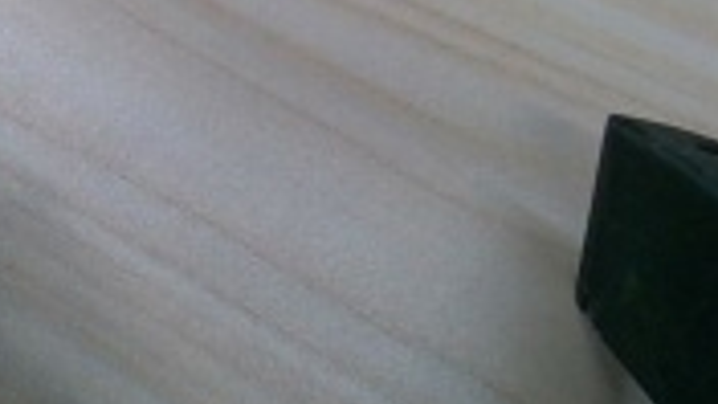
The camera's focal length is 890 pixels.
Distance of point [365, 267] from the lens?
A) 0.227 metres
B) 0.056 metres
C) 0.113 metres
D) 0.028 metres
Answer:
C
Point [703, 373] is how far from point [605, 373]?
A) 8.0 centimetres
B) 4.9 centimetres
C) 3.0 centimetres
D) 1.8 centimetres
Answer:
C
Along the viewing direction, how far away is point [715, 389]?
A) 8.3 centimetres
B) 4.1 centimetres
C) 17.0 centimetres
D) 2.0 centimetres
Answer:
A
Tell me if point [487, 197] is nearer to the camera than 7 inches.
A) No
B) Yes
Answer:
B
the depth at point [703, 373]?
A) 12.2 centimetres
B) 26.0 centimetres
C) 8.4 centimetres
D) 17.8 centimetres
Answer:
C
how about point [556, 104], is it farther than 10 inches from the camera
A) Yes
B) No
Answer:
B
